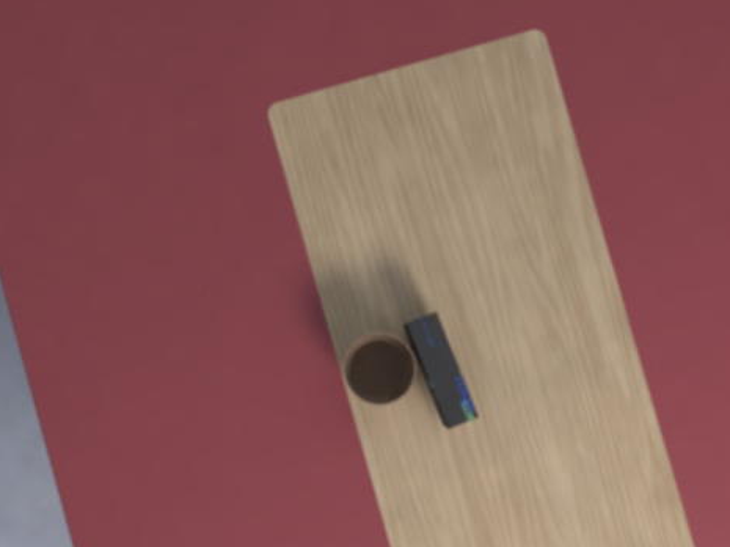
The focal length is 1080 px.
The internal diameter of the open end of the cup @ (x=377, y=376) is 69 mm.
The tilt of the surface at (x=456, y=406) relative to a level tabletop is 0°.
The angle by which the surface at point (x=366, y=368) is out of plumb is 90°.
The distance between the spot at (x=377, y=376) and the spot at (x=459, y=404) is 106 mm.
